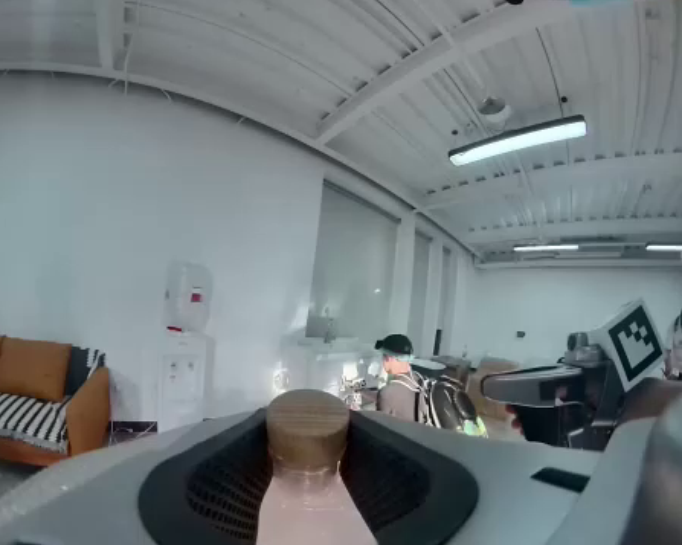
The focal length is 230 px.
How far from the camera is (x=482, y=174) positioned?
2638 mm

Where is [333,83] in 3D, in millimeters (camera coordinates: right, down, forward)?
(-10, -1523, 1595)

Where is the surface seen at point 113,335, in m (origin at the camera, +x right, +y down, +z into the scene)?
(-1.505, 0.392, 1.046)

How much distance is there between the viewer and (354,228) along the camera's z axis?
9.399ft

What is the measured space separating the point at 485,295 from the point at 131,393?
245.87 inches

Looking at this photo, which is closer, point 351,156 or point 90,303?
point 90,303

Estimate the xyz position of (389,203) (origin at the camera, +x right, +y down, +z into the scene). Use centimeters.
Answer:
(68.6, -95.5, 318.1)

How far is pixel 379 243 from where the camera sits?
3.20m

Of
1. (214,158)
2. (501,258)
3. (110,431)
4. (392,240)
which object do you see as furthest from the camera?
(501,258)

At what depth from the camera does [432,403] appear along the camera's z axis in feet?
3.51

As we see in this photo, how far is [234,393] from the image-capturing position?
159.4 centimetres

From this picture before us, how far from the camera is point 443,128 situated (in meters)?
2.01

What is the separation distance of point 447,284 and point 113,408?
17.369ft

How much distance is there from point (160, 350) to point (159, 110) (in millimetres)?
1838

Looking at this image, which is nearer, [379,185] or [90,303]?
[90,303]

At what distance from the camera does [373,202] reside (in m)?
3.08

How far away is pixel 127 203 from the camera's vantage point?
45.71 inches

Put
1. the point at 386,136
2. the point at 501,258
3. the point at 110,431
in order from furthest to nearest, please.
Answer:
the point at 501,258, the point at 386,136, the point at 110,431

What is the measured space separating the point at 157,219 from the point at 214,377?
1.29 meters

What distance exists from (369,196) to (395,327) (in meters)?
1.84

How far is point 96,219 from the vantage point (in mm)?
1014

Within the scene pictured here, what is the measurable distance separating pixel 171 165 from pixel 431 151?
250.4cm

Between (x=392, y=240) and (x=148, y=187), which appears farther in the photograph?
(x=392, y=240)
